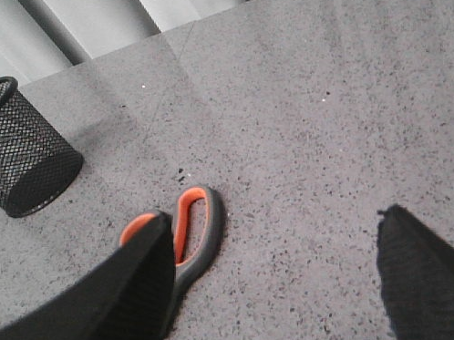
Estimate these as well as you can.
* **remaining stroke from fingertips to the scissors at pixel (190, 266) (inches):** 4.7
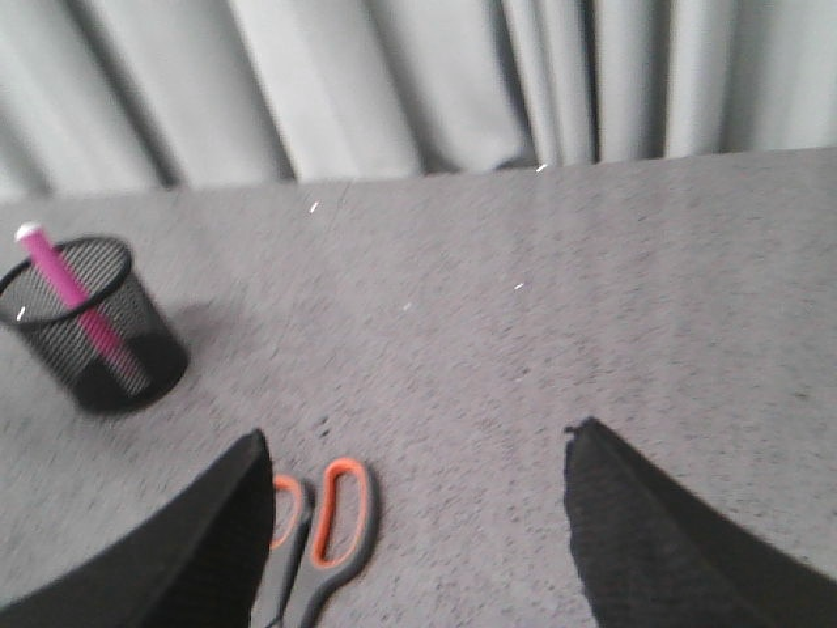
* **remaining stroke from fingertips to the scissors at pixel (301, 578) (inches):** 6.3
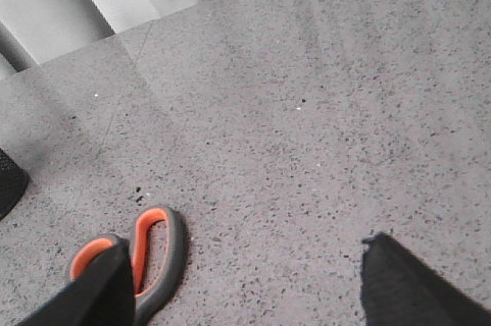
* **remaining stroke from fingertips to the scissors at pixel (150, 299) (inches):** 4.7
